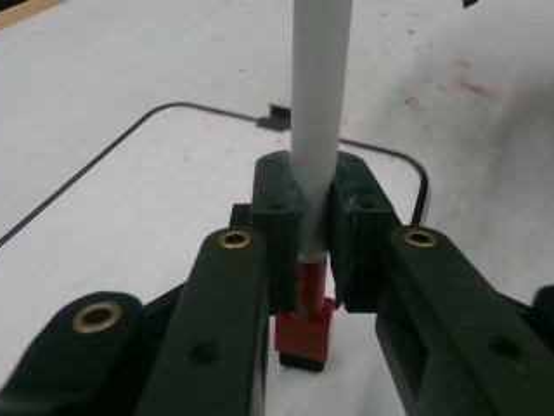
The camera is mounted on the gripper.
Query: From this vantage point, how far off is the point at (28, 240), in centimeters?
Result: 16.3 cm
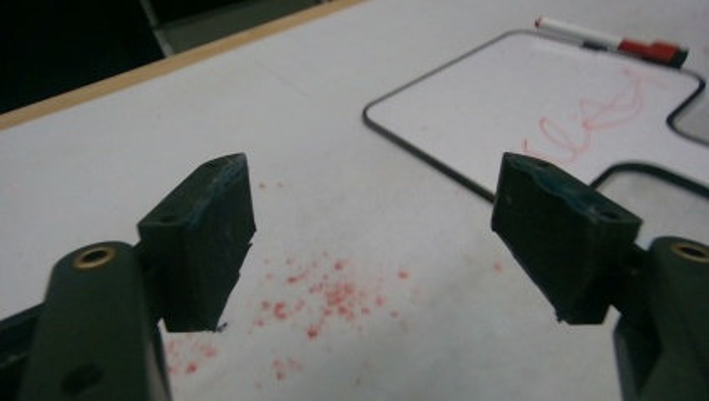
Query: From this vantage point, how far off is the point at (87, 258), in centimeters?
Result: 7.2 cm
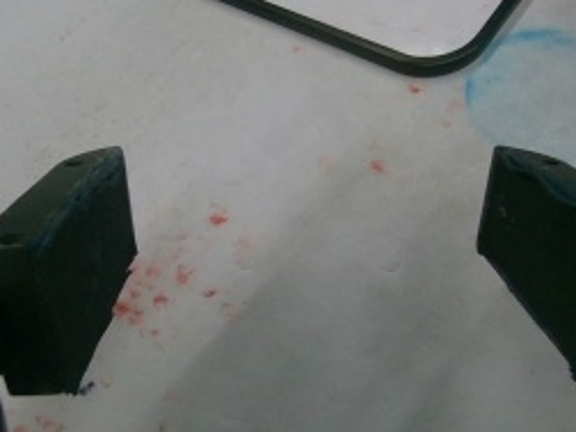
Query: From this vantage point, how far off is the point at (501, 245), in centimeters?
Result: 10.0 cm
